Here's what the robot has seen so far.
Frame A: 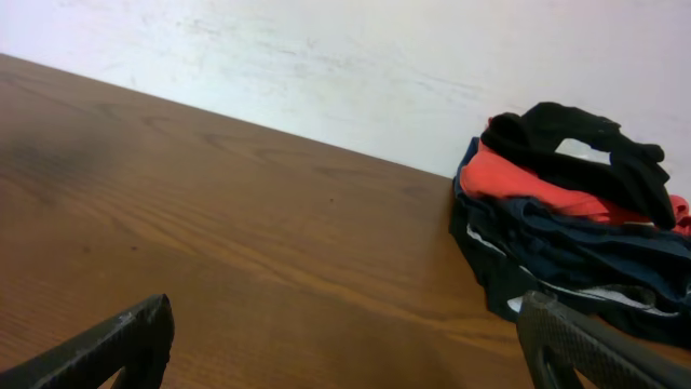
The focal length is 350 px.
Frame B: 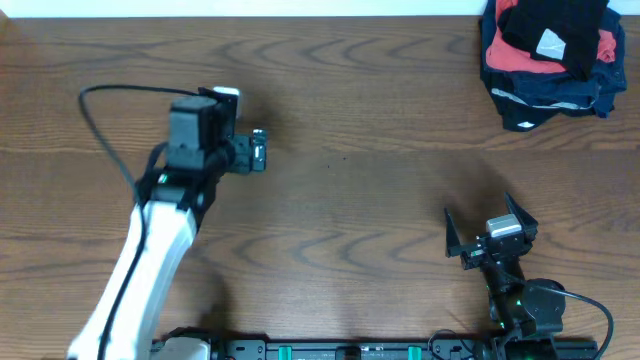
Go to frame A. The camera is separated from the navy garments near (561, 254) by 33.9 centimeters.
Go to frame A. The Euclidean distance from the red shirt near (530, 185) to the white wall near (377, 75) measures 30.2 centimeters.
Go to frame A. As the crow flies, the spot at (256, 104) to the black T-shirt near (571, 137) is 49.2 centimeters.
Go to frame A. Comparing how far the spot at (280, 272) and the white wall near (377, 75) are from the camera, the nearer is the spot at (280, 272).
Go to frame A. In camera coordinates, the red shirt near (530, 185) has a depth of 37.3 centimeters.
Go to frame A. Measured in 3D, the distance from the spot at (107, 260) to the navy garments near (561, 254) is 42.5 centimeters.
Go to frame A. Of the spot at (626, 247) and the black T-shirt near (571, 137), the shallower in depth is the spot at (626, 247).
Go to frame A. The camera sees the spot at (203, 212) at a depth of 39.7 centimeters.
